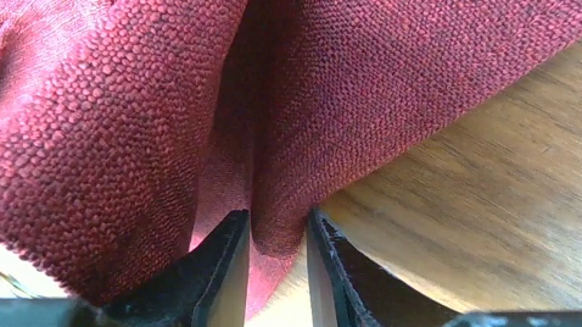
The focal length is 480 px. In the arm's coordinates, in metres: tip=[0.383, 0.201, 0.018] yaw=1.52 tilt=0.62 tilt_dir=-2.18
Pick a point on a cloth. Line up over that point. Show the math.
Cloth: at (178, 44)
Where the gripper would land: (276, 219)
Gap right in the image ≈ 0.007 m (measured parallel to the ground, though from here the point appears left of the landing spot)
Gap up in the image ≈ 0.068 m
Image right, in the arm's axes = (cos(yaw), sin(yaw)) = (cos(1.52), sin(1.52)) = (0.051, 0.999)
Image up, in the arm's axes = (-sin(yaw), cos(yaw)) = (-0.999, 0.051)
Move = gap right × image right + gap up × image up = 0.007 × (0.051, 0.999) + 0.068 × (-0.999, 0.051) = (-0.068, 0.010) m
Goal = tip + move = (0.383, 0.201) + (-0.068, 0.010) = (0.315, 0.211) m
Distance to move = √((-0.068)² + 0.010²) = 0.069 m
Lined up already (within 0.02 m)? 0.069 ≥ 0.02, so no
